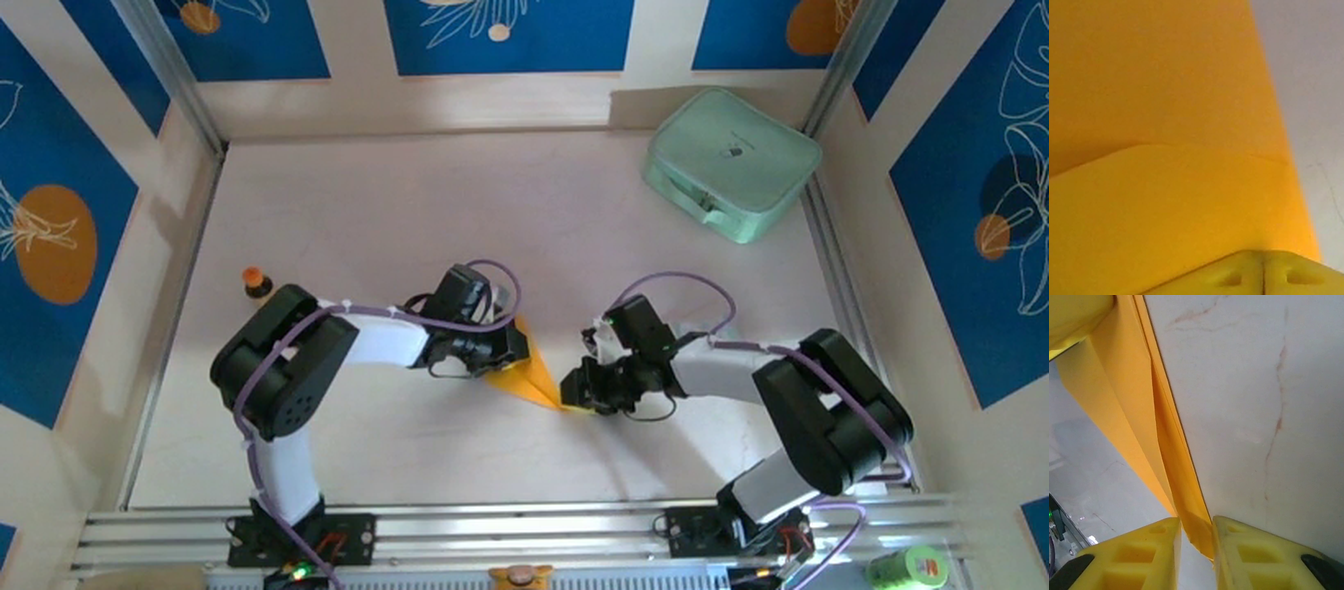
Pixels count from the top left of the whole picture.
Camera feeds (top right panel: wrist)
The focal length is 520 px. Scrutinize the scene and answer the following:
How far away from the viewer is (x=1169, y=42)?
68mm

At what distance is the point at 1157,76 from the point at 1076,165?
1.5 cm

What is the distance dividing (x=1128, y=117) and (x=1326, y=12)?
41 mm

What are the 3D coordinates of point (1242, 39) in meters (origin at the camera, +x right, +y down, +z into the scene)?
(0.007, -0.016, 0.076)

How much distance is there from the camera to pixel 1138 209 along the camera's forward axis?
7.4 centimetres

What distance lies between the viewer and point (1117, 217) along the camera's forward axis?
73 mm

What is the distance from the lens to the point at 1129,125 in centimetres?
6.9

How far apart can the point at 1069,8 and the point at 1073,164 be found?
0.019m

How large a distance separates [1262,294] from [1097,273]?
2.3 cm

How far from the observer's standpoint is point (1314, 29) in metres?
0.086

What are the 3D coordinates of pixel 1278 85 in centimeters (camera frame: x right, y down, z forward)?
(1.4, -1.0, 8.5)

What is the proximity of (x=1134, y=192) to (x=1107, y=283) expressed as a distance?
0.013 metres

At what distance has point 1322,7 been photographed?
0.282 feet

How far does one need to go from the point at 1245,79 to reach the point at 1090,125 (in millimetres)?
26

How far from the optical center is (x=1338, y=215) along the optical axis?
11.3cm

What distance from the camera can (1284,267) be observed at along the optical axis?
0.084m

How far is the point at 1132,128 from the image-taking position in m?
0.069

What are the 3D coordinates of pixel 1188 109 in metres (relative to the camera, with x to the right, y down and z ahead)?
(-0.001, -0.005, 0.074)
